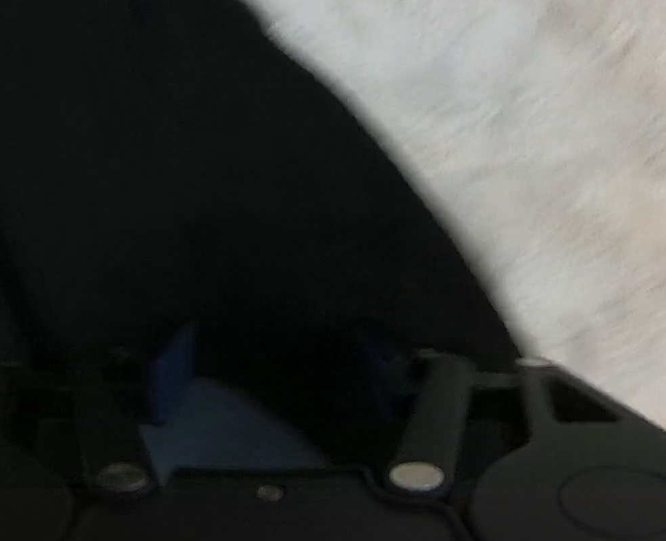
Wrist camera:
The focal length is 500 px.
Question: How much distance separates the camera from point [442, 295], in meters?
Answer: about 0.139 meters

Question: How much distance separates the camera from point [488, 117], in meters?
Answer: about 0.150 meters

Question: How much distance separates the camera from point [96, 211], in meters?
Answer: about 0.144 meters

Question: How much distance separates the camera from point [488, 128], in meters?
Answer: about 0.150 meters

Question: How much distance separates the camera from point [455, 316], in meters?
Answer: about 0.140 meters

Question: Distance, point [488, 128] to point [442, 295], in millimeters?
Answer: about 55 millimeters

